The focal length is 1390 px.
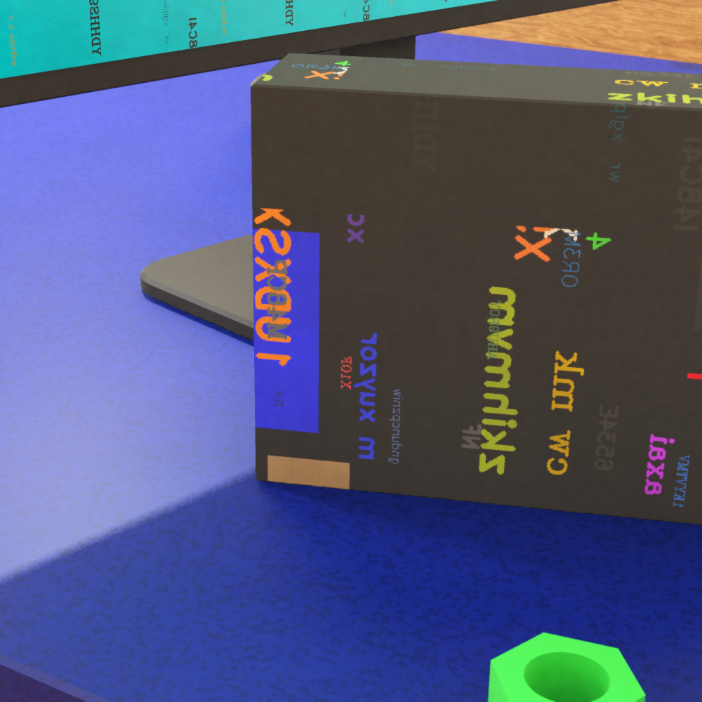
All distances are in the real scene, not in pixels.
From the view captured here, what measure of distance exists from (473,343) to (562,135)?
0.082 metres

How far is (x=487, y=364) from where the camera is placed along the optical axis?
504 millimetres

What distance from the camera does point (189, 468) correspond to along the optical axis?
55.0 cm

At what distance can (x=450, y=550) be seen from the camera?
1.627 ft

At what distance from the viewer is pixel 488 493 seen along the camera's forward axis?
524 millimetres

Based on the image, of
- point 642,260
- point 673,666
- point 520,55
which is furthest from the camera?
point 520,55

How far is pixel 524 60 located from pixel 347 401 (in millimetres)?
858

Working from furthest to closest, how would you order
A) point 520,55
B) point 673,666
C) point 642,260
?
point 520,55 > point 642,260 > point 673,666

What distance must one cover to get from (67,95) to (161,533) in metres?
0.192

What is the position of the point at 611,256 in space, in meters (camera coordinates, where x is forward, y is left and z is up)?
(0.480, -0.090, 0.033)

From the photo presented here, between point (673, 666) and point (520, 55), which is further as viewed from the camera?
point (520, 55)

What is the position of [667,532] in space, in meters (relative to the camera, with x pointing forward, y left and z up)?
(0.509, -0.116, -0.066)

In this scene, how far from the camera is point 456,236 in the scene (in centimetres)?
48.8

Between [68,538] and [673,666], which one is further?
[68,538]

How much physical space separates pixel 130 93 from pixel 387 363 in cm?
71.3

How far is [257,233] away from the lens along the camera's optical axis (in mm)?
501

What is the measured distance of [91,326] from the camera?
685mm

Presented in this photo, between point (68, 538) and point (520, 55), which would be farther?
point (520, 55)

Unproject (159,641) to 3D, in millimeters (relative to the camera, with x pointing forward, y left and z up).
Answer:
(442, 61, -92)

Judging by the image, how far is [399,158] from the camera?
48.1 cm

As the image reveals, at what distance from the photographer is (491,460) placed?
20.43 inches

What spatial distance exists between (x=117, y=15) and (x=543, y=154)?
208mm

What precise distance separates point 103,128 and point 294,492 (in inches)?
22.98
